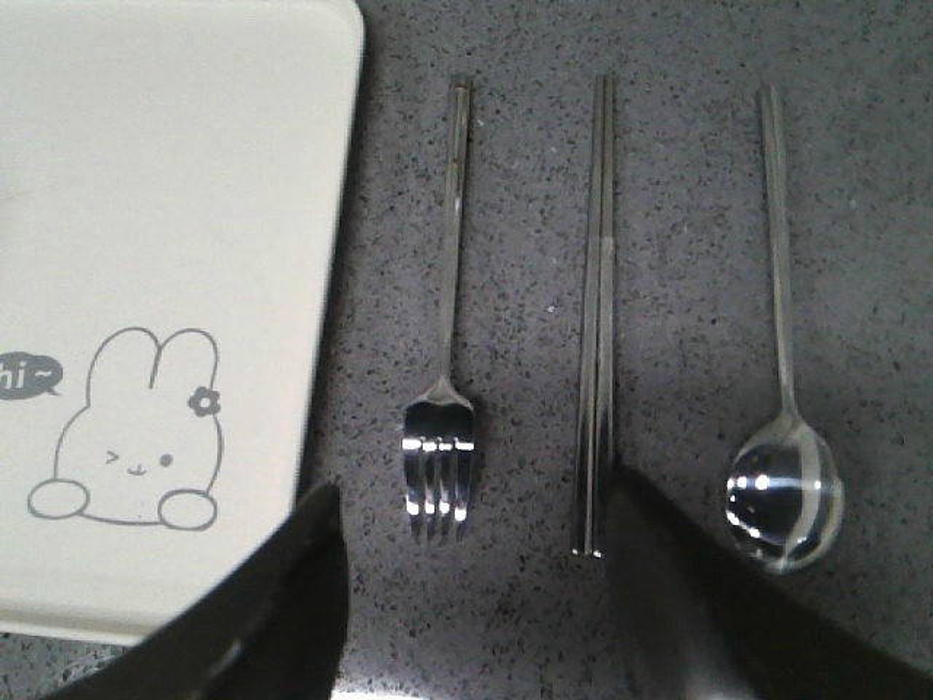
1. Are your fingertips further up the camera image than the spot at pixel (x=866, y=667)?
Yes.
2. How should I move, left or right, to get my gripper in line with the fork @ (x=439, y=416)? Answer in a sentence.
In this image, the fork @ (x=439, y=416) sits on the gripper's left.
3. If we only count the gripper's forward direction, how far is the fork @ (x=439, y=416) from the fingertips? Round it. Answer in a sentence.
The axial distance from the jaws to the fork @ (x=439, y=416) is 12 centimetres.
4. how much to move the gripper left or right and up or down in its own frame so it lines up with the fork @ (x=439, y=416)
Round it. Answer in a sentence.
In gripper coordinates, pointing the fingers straight at the fork @ (x=439, y=416) calls for a shift of 1 centimetre to the left and 4 centimetres down.
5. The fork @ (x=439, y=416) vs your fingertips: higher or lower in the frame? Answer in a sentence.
In the frame, the fork @ (x=439, y=416) appears higher than the fingertips.
